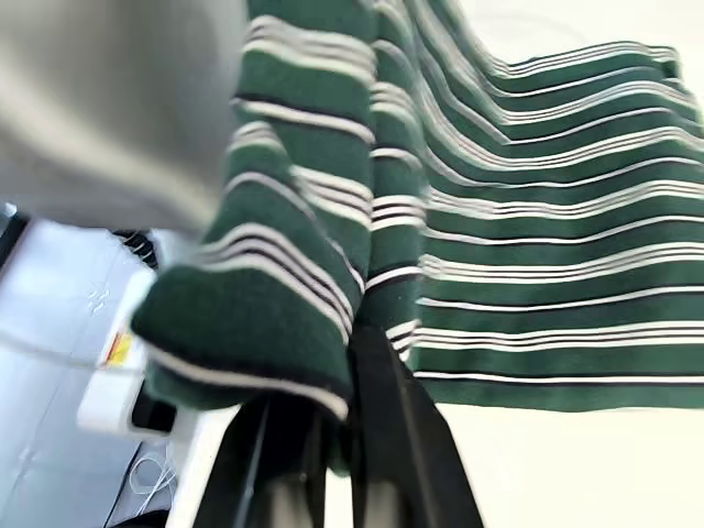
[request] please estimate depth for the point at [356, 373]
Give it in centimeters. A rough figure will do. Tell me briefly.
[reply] Measured from the camera, the point at [356, 373] is 6cm away.
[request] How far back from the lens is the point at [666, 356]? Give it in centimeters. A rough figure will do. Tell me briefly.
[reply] From the viewpoint of this photo, the point at [666, 356] is 16cm away.
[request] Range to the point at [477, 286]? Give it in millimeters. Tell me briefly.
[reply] The point at [477, 286] sits 193mm from the camera.
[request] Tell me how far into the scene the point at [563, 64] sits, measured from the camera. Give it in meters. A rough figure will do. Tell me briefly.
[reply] The z-distance from the camera to the point at [563, 64] is 0.24m.
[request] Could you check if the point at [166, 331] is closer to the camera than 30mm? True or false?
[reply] false
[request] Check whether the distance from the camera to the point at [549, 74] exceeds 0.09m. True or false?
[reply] true
